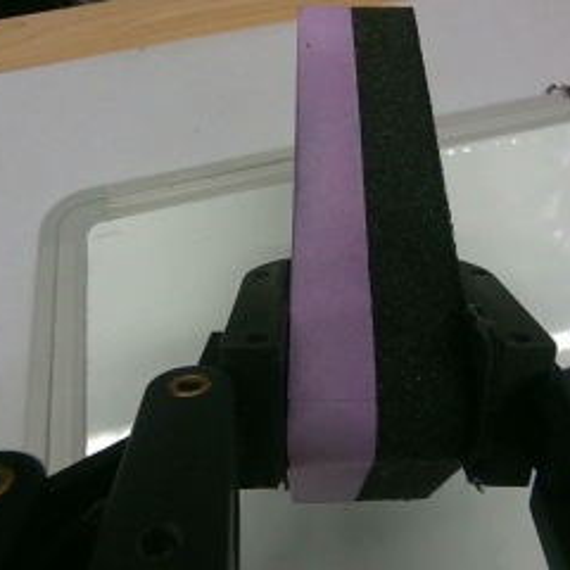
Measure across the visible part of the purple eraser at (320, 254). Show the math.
Actual size ≈ 1.1 cm
Opposite edges: (293, 254), (366, 254)
Size in the image = 366 - 293 = 73 px
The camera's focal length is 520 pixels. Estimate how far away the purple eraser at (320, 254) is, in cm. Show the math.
Depth = focal length × actual size / size in the image = 520 × 1.1 / 73 = 7.8 cm
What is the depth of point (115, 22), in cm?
32.5
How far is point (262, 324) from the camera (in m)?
0.075
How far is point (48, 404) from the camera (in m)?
0.160
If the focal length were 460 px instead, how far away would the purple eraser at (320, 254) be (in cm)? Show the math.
Depth = focal length × actual size / size in the image = 460 × 1.1 / 73 = 6.9 cm
